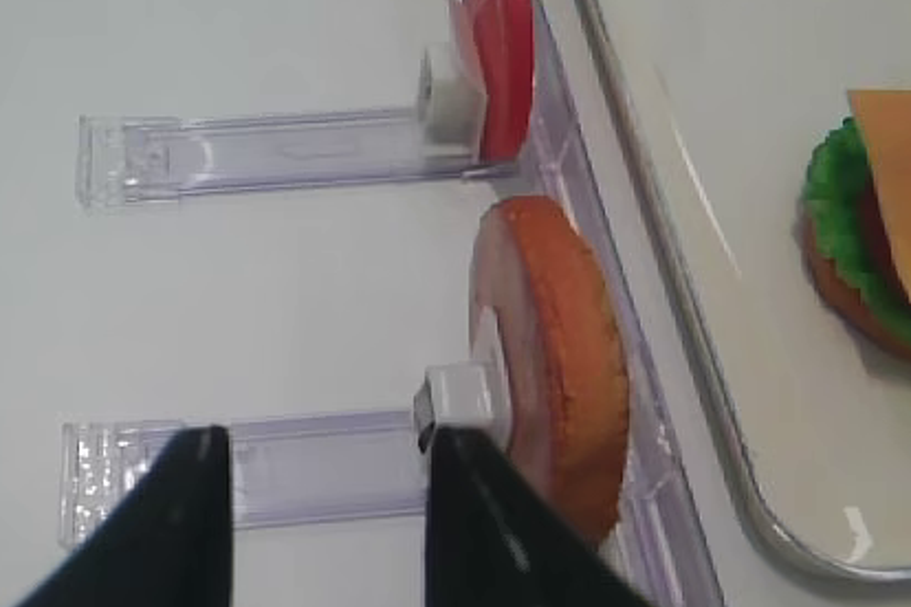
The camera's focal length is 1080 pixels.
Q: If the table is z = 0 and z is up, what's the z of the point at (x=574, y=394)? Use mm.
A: 88 millimetres
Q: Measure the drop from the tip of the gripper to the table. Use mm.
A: 196 millimetres
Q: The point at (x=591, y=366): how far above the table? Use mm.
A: 91 millimetres
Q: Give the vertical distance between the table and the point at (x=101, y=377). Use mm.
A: 0 millimetres
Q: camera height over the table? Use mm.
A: 310 millimetres
